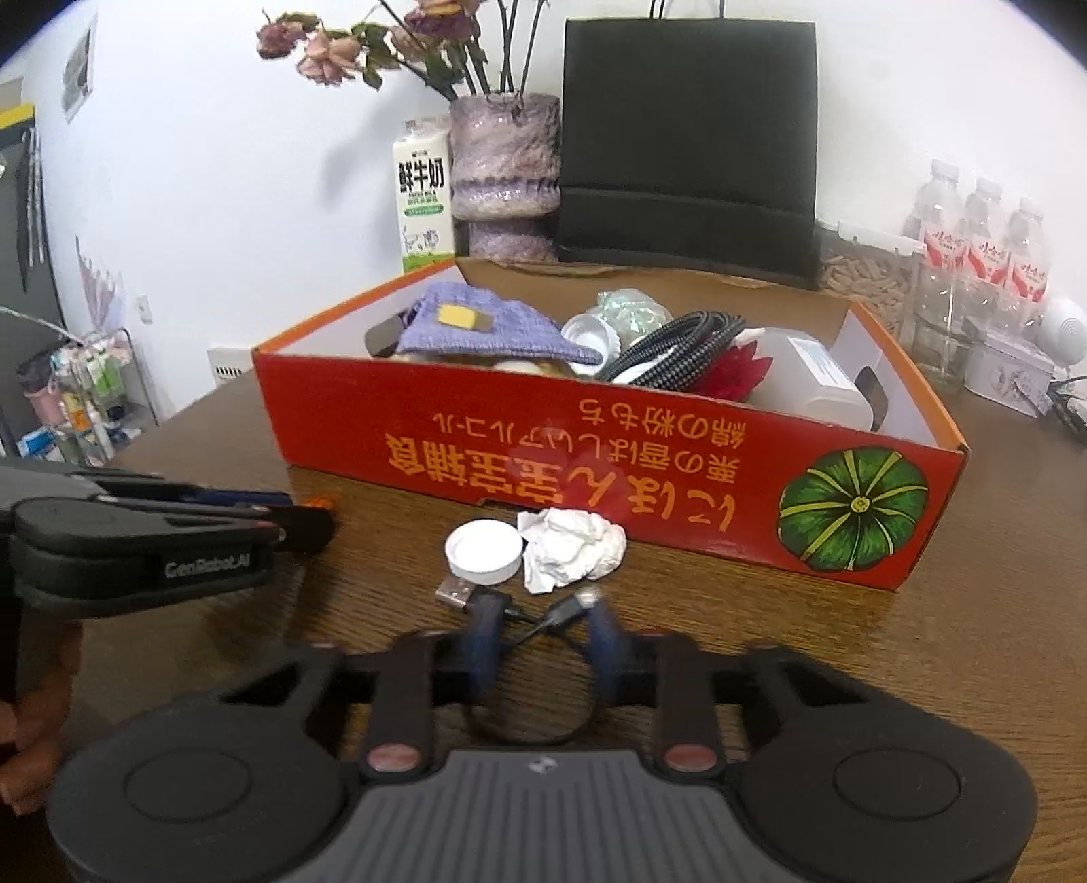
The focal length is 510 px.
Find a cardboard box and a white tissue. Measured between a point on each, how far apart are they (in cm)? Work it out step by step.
Cardboard box: at (696, 473), depth ≈ 18.0 cm
White tissue: at (571, 544), depth ≈ 18.8 cm
Offset across the image ≈ 5.3 cm
Depth offset = 18.8 - 18.0 = 0.8 cm
Distance = √(offset across the image² + depth offset²) = √(5.3² + 0.8²) = 5.4 cm
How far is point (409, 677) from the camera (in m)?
0.076
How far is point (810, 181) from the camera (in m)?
0.347
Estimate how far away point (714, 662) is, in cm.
8.7
